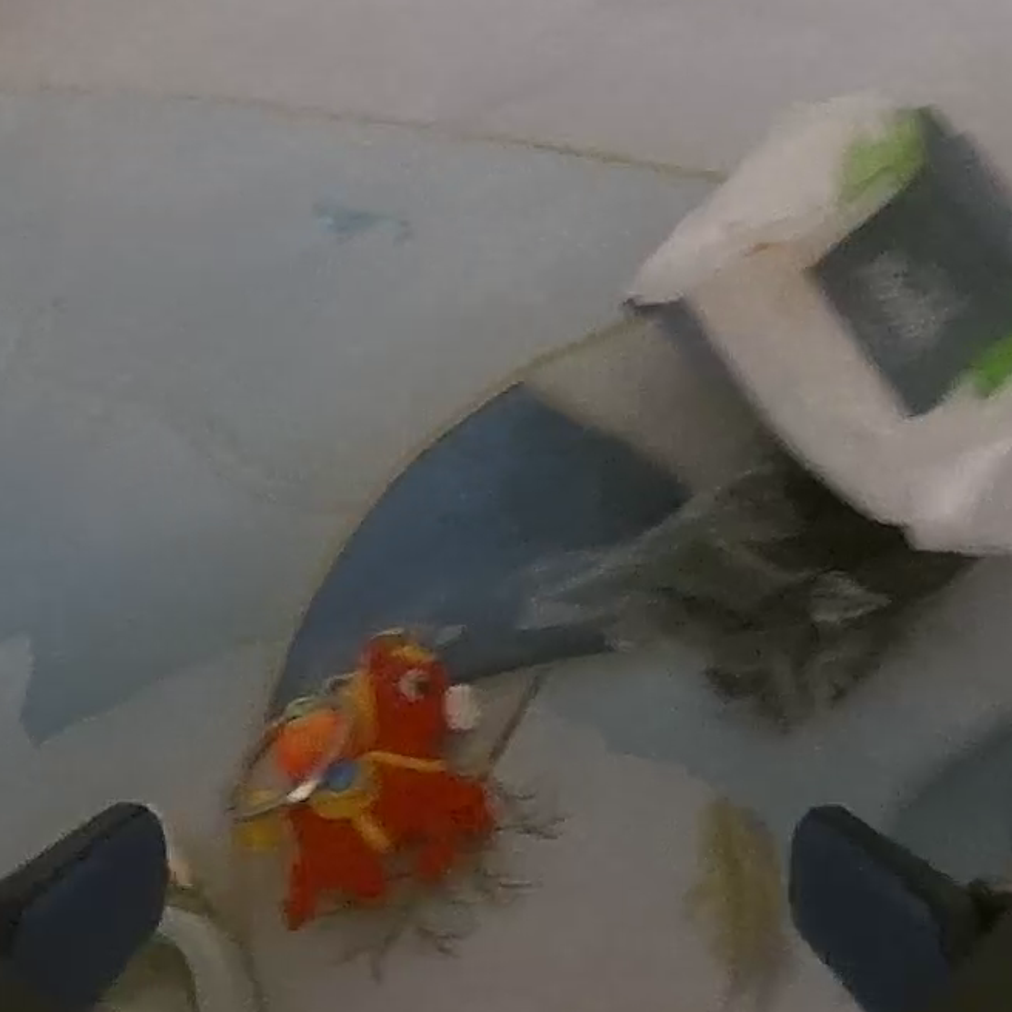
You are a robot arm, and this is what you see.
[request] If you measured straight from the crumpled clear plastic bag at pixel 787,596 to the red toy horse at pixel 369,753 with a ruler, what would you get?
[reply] About 7.7 centimeters.
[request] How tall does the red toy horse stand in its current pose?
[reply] About 1.6 centimeters.
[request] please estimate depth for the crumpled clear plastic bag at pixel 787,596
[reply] About 18.4 centimeters.
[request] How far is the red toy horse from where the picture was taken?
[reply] About 19.9 centimeters.
